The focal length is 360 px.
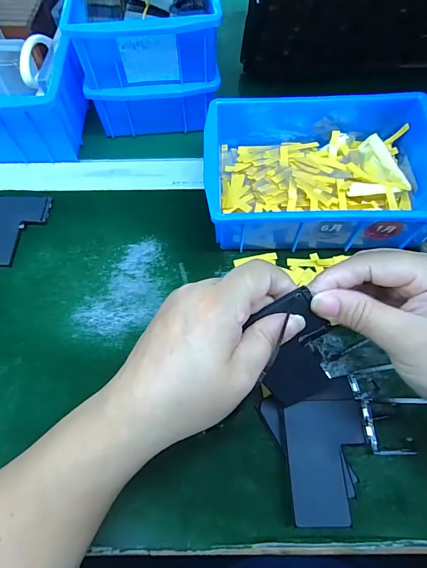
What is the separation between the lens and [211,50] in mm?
319

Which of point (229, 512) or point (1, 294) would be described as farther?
point (1, 294)

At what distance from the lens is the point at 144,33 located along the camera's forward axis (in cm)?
29.7

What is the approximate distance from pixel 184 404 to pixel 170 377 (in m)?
0.01

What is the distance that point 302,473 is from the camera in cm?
24.8

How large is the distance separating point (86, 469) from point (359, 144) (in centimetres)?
35.3

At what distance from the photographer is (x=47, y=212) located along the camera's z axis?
35.2cm

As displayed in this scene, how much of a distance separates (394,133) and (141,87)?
25.1cm

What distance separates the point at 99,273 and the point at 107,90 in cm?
17.7

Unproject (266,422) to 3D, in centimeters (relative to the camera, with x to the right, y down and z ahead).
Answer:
(3.8, 10.1, 27.1)

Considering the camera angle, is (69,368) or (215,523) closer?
(215,523)

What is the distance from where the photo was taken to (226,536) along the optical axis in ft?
0.80

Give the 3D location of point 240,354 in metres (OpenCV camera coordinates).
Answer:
(0.014, 0.036, 0.188)

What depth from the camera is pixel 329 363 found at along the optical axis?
293 millimetres

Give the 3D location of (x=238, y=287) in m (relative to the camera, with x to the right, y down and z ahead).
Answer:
(0.013, 0.002, 0.185)

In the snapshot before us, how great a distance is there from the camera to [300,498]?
0.24m

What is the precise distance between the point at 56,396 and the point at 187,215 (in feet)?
0.64

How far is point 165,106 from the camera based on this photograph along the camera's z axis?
1.199 feet

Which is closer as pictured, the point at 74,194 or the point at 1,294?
the point at 1,294

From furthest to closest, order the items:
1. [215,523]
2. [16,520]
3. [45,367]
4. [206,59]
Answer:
1. [206,59]
2. [45,367]
3. [215,523]
4. [16,520]

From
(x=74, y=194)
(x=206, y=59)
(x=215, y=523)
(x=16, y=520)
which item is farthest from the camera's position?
(x=74, y=194)

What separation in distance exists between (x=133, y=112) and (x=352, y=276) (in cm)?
28.9

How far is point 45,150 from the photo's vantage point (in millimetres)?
366
